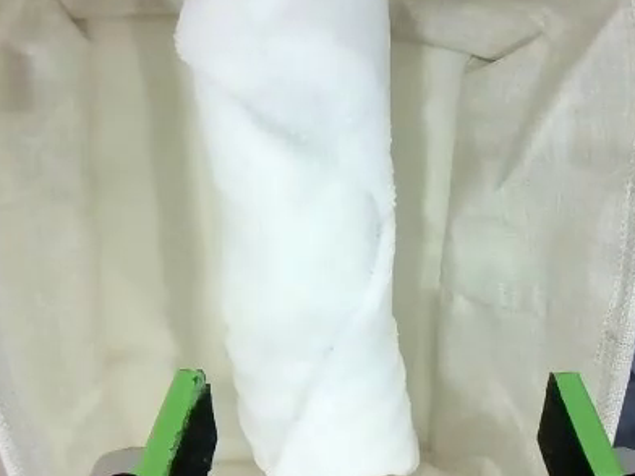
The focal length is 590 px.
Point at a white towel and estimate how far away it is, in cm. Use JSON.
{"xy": [297, 198], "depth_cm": 19.2}
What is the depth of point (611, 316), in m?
0.21
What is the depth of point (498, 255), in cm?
26.2
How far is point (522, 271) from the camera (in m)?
0.25
